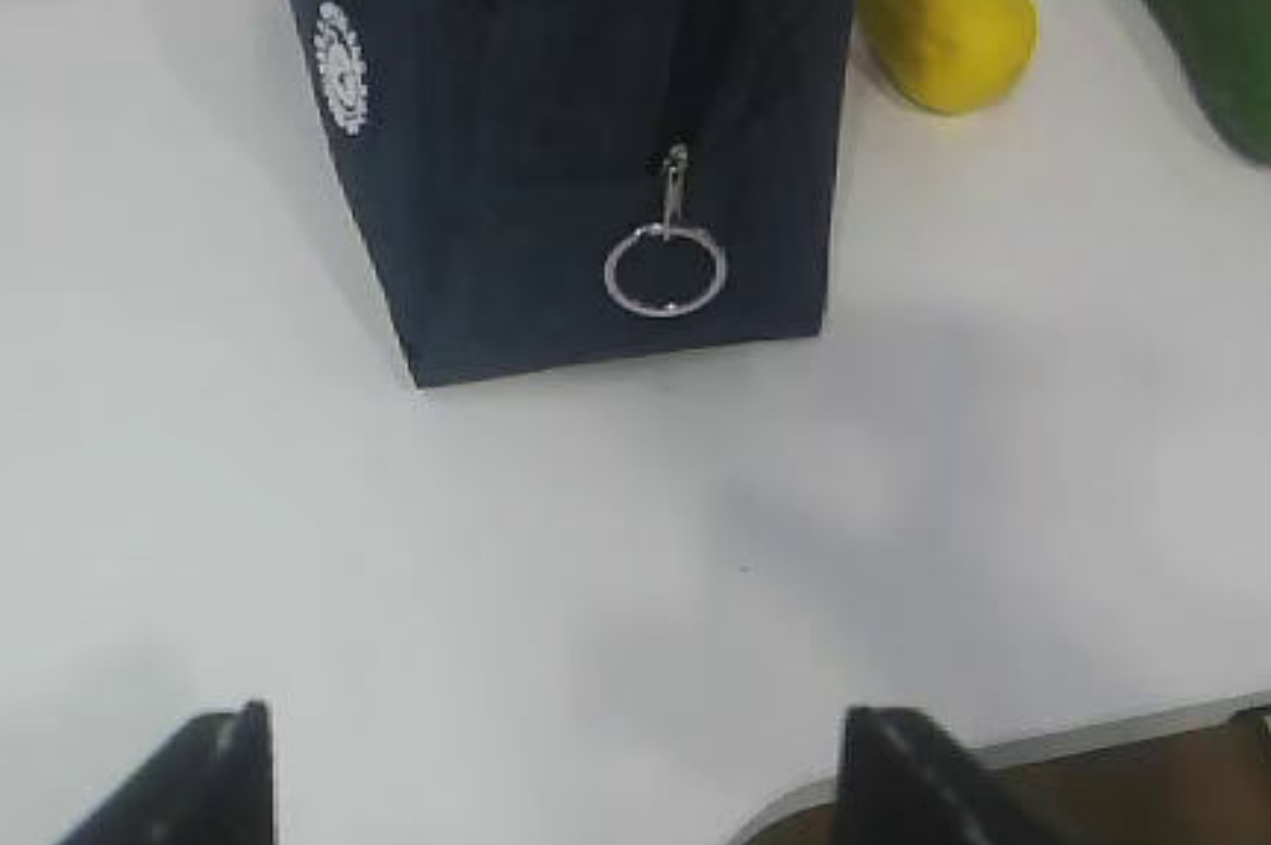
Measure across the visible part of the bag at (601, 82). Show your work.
Physical size ≈ 13.3 cm
Edge pixels: (315, 82), (840, 82)
Size in the image = 840 - 315 = 525 px
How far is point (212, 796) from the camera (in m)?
0.11
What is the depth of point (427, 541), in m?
0.35
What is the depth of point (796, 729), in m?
0.32
